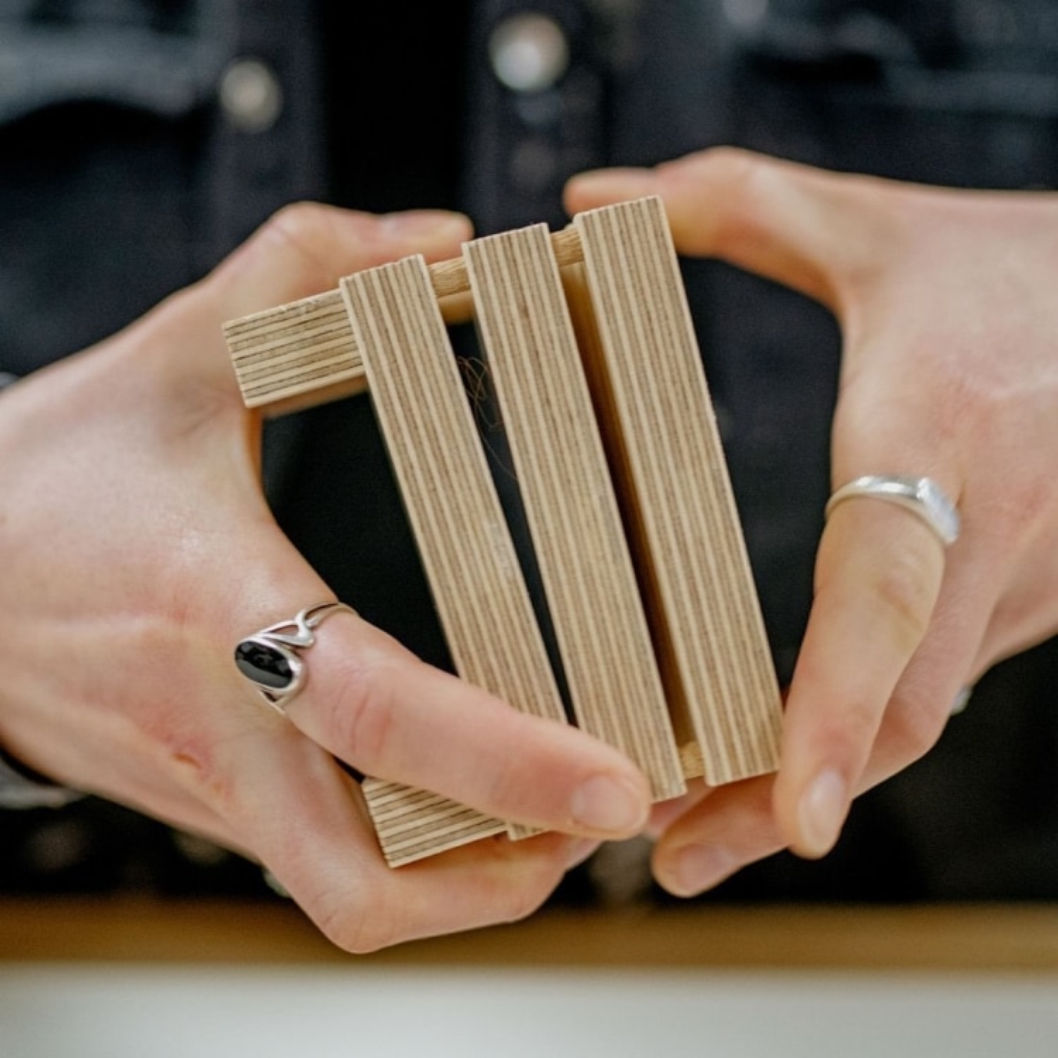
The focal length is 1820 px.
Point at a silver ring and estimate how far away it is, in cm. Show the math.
Position in the image: (907, 498)
Edge pixels: (842, 485), (958, 515)
Size in the image = sqrt((958 - 842)^2 + (515 - 485)^2) = 120 px
Real size: about 2.1 cm
Depth = focal length * real size / size in the image = 1820 * 2.1 / 120 = 31.9 cm
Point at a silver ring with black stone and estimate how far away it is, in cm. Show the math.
Position in the image: (282, 653)
Edge pixels: (256, 689), (325, 603)
Size in the image = sqrt((325 - 256)^2 + (689 - 603)^2) = 110 px
Real size: about 1.8 cm
Depth = focal length * real size / size in the image = 1820 * 1.8 / 110 = 29.8 cm
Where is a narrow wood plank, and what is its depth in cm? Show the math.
Position in the image: (443, 532)
Edge pixels: (409, 261), (485, 832)
Size in the image = sqrt((485 - 409)^2 + (832 - 261)^2) = 576 px
Real size: about 9.2 cm
Depth = focal length * real size / size in the image = 1820 * 9.2 / 576 = 29.1 cm
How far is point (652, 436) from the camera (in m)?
0.29
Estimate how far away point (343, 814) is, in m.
0.31
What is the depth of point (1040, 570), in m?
0.34
